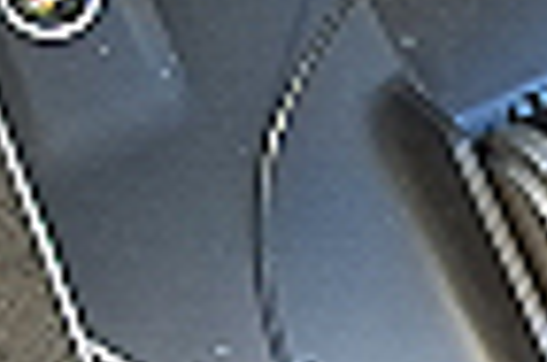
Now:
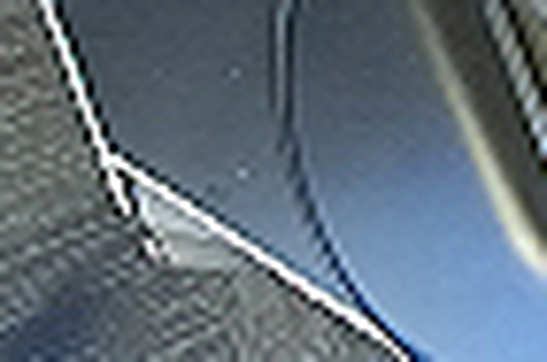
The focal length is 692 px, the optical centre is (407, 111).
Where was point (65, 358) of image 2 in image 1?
out of view
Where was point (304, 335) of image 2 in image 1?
out of view
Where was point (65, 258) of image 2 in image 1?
out of view
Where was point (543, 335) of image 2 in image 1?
out of view
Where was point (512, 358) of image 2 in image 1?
out of view
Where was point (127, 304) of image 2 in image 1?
out of view
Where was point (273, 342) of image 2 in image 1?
out of view
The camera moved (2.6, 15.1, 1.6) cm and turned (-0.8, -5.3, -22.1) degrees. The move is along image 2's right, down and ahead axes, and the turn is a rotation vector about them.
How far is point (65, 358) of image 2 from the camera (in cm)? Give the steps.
Match in image 1: out of view, so can't triangulate
Estimated depth ≈ 64.4 cm
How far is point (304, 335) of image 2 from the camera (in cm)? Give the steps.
Match in image 1: out of view, so can't triangulate
Estimated depth ≈ 69.1 cm
